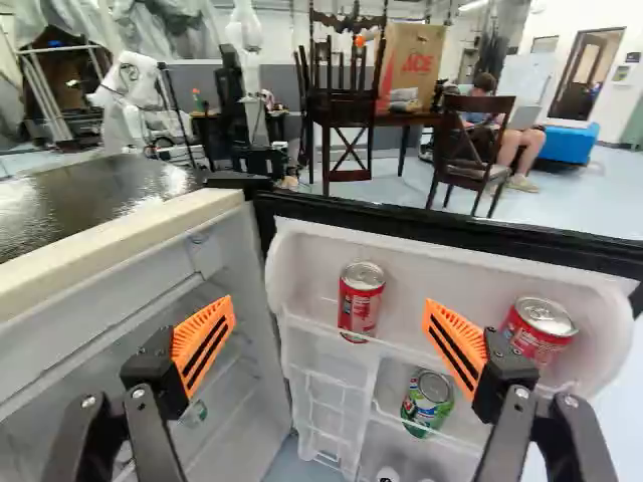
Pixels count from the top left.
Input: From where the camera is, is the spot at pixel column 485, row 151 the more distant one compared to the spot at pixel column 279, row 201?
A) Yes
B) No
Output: A
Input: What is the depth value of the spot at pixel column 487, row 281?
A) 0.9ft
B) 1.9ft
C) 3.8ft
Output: A
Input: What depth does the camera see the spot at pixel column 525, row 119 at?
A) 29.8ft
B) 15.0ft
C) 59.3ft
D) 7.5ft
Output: D
